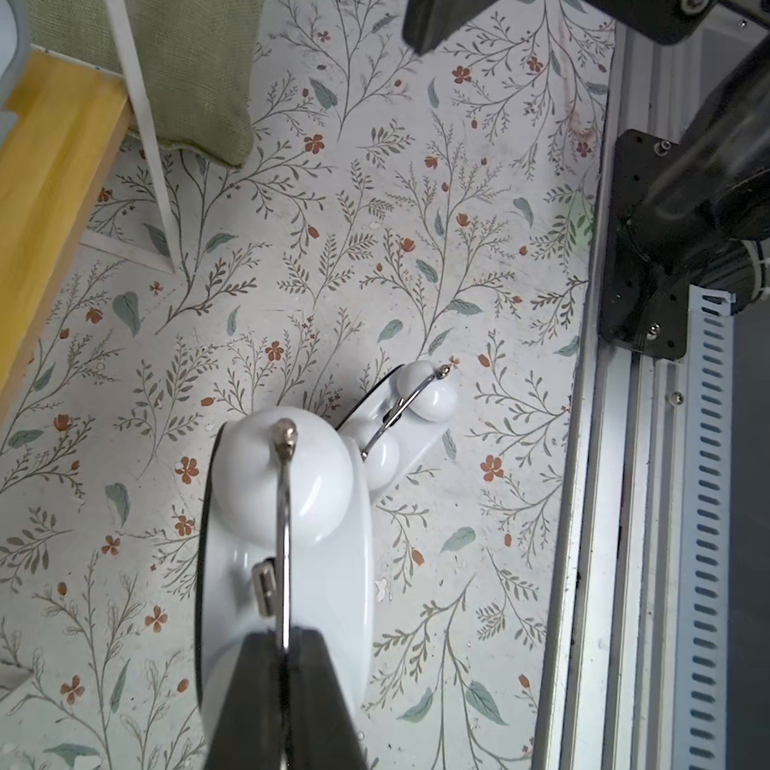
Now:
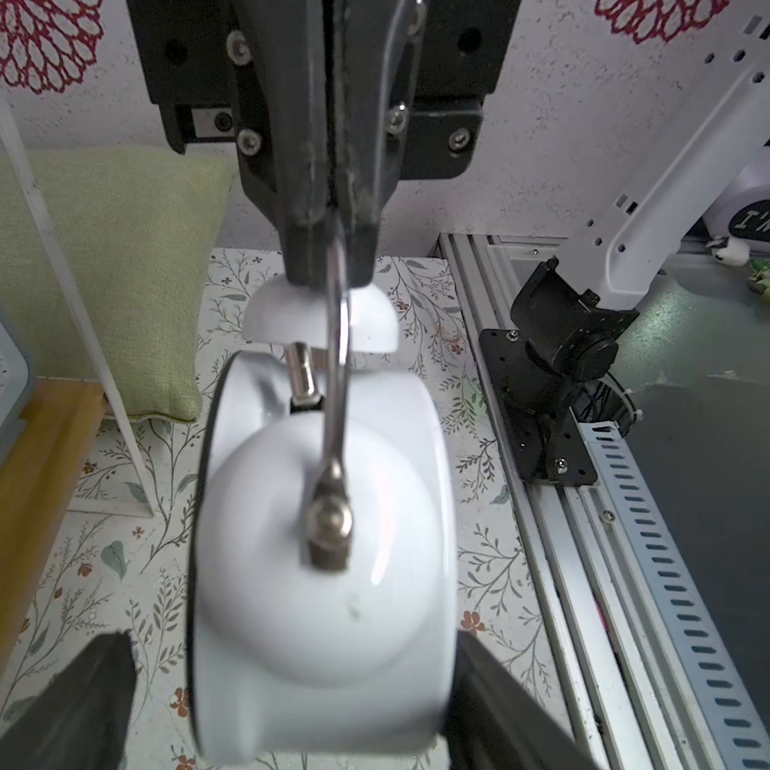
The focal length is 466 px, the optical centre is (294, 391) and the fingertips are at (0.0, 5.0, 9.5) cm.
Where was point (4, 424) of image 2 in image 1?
out of view
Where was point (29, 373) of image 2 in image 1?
[19, 37]
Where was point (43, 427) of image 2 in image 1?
[41, 130]
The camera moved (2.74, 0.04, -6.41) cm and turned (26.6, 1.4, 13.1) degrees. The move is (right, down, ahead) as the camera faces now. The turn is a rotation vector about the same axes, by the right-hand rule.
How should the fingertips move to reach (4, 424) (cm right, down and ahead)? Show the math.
Match in image 1: out of view, so can't triangulate
Depth by eye ≈ 27.0 cm
Right of the camera ≈ -16.7 cm
Down from the camera ≈ 1.8 cm
Offset = (right, down, depth) - fingertips = (-16.7, 1.8, 27.0) - (0.0, 5.0, 9.5) = (-16.7, -3.2, 17.5) cm
Would closing now pinch that exact spot? no
